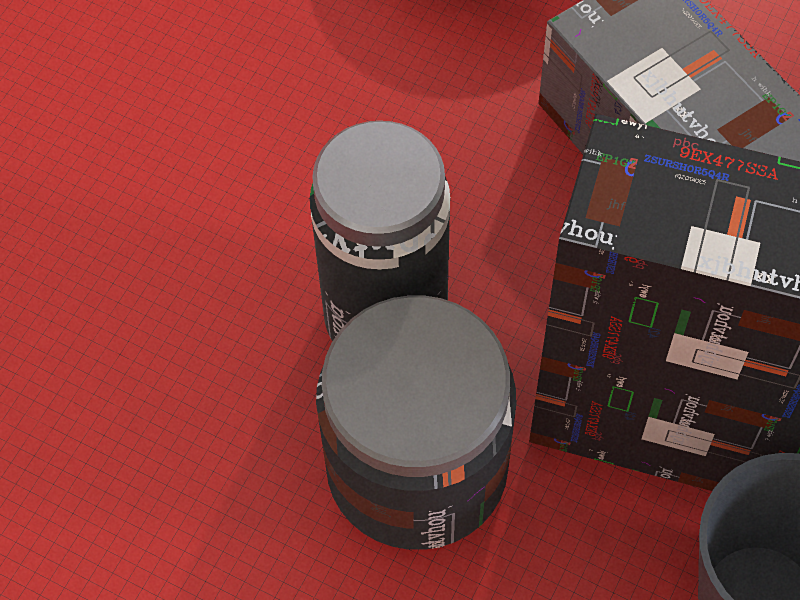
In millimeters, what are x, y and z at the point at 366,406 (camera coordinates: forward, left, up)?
(666, 14, -44)

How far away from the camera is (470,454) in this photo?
66.1cm

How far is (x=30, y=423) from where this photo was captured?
776 millimetres

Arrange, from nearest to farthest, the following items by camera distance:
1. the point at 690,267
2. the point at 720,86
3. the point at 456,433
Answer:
1. the point at 690,267
2. the point at 456,433
3. the point at 720,86

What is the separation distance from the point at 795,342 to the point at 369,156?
19.4cm

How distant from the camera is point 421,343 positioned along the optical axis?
0.678 metres

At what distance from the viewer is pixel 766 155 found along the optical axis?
1.988 ft

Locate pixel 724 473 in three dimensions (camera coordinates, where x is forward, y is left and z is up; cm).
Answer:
(73.2, -14.7, -7.9)

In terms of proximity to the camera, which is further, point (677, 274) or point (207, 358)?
point (207, 358)

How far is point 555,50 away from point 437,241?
15.7 centimetres

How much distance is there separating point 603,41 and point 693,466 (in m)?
0.211

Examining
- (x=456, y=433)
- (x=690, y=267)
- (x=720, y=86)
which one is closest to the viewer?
(x=690, y=267)

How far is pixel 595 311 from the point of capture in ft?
2.076

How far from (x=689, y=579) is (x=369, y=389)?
0.601ft

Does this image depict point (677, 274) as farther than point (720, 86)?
No

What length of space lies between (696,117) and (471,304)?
143 millimetres

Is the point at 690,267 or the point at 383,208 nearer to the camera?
the point at 690,267

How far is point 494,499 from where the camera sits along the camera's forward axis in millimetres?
731

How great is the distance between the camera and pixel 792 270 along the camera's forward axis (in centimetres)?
58.3

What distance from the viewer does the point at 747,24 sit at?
87.8 cm

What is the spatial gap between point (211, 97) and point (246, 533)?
9.68 inches

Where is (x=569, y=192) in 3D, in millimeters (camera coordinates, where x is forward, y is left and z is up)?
(831, -87, 55)

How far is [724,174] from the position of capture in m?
0.602
